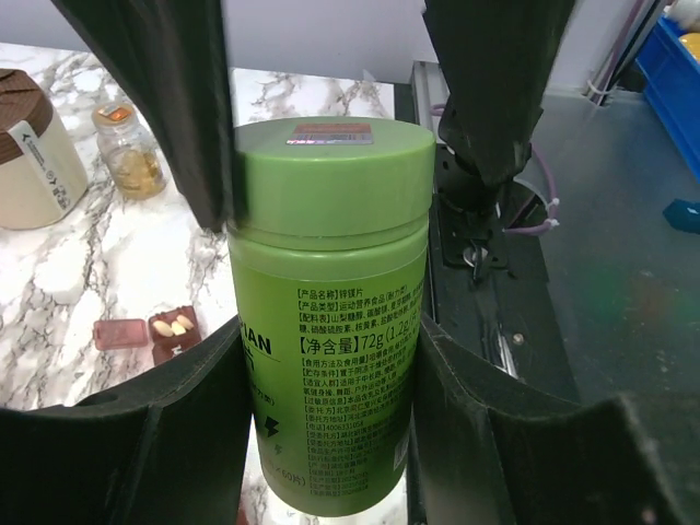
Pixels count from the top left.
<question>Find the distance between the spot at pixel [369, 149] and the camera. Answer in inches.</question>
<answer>3.2</answer>
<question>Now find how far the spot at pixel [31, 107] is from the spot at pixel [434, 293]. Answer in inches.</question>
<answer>16.3</answer>
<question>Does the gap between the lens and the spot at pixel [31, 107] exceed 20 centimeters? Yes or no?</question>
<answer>yes</answer>
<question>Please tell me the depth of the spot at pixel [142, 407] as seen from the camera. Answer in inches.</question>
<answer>2.7</answer>
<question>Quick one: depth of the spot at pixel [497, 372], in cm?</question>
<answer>9.1</answer>
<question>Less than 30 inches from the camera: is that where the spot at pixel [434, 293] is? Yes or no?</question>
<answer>yes</answer>
